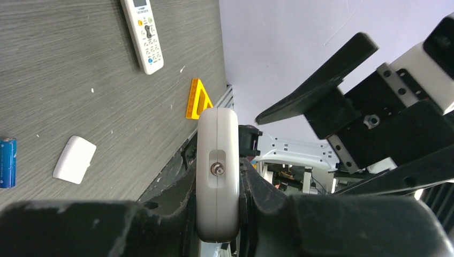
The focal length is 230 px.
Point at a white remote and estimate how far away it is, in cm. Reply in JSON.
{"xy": [152, 45], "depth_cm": 35.0}
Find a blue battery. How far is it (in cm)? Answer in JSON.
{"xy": [7, 142], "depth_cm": 19.5}
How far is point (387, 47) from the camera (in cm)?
64.4
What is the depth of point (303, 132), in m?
0.824
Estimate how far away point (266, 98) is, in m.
0.822
